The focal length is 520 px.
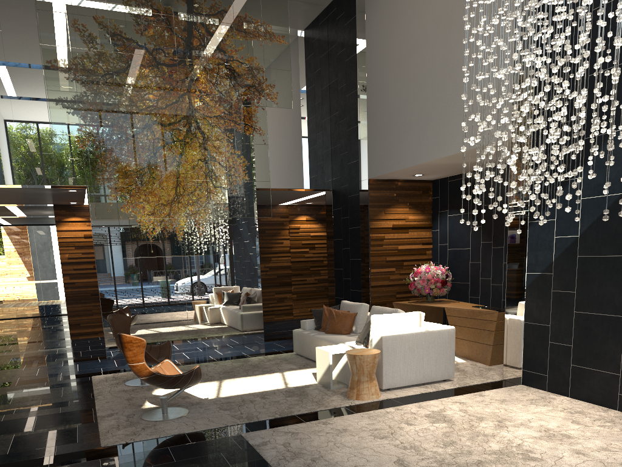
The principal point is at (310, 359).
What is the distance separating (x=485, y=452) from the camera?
13.7 ft

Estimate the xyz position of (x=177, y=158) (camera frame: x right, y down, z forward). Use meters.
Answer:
(-2.02, -3.04, 7.92)

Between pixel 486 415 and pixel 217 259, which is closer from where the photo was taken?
pixel 486 415

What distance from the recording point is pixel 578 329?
17.6ft

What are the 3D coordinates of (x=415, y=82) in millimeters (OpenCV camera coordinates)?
(1465, -3871, 7325)

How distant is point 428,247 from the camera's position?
31.0 ft

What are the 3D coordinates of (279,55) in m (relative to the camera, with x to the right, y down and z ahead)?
(-0.49, -4.80, 8.28)

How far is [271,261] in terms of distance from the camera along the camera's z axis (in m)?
12.8

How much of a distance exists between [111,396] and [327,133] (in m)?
6.40

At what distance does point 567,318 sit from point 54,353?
333 inches

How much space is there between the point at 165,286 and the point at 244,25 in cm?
424

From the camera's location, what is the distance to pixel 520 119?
4243 mm

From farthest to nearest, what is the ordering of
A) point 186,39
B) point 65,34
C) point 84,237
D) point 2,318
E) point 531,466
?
1. point 2,318
2. point 84,237
3. point 186,39
4. point 65,34
5. point 531,466

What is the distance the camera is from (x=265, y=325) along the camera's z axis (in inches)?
489

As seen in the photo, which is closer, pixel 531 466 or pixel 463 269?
pixel 531 466

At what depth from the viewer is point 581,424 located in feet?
15.5

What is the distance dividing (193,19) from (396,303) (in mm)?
5271

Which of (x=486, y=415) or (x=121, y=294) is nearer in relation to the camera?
(x=486, y=415)

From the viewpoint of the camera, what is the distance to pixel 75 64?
283 inches

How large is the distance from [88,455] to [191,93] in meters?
5.87

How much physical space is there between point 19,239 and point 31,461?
14.0 metres

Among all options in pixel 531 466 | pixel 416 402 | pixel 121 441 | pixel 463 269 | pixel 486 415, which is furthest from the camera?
pixel 463 269

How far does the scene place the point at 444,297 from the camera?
9320mm
